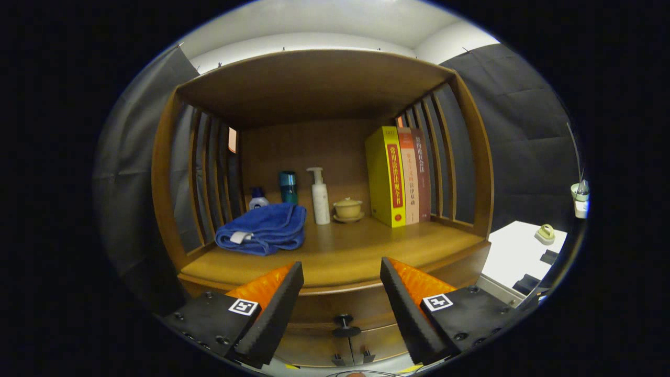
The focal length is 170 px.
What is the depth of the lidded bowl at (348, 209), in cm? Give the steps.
Real span ≈ 8.0 cm
Edge pixels: (333, 210), (361, 210)
Span in the image = 361 - 333 = 28 px
Distance = focal length × real span / span in the image = 170 × 8.0 / 28 = 48.6 cm
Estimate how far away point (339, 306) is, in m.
0.17
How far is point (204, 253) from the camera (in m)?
0.25
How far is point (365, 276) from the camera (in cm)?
19.9
